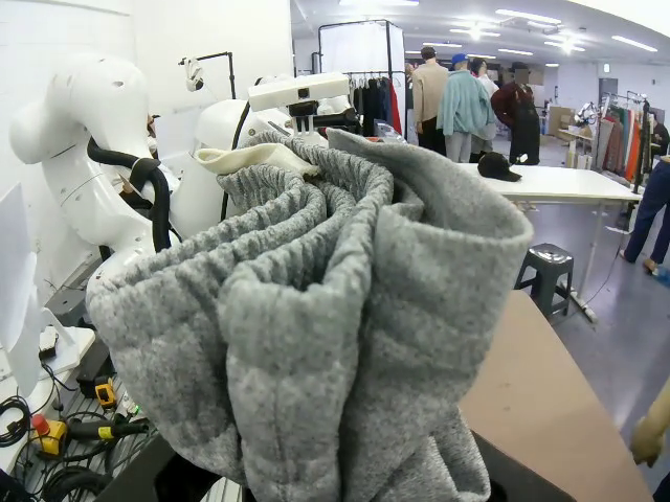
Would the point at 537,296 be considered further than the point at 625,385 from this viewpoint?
Yes

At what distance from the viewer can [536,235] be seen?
3.319 metres

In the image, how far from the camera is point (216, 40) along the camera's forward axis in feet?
10.873

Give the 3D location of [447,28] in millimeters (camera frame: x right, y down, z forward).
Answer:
(1810, -3756, 5108)

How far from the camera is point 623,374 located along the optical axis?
1.608m

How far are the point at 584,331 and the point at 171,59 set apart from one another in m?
4.387

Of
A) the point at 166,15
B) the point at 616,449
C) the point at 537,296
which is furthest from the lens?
the point at 166,15

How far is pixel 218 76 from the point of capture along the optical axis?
2214 millimetres

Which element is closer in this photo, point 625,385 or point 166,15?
point 625,385

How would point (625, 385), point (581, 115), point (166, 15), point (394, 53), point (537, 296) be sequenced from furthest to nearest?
point (581, 115), point (394, 53), point (166, 15), point (537, 296), point (625, 385)

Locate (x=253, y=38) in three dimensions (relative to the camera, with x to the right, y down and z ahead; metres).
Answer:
(-0.832, -2.301, 3.364)

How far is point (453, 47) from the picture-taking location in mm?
5380

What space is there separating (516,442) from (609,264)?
119.87 inches

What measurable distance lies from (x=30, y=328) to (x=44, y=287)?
245.2 cm

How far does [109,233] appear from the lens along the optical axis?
62.4 cm

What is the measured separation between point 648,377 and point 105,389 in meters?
2.467

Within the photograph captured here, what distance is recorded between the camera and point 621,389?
59.94 inches

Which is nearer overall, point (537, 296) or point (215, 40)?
point (537, 296)

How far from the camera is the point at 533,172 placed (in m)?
2.015

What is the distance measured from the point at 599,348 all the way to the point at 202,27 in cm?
438.5

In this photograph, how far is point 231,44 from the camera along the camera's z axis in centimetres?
336.1

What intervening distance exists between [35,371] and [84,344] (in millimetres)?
261

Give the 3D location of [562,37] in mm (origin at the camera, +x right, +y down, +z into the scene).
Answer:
(3703, -3665, 4587)
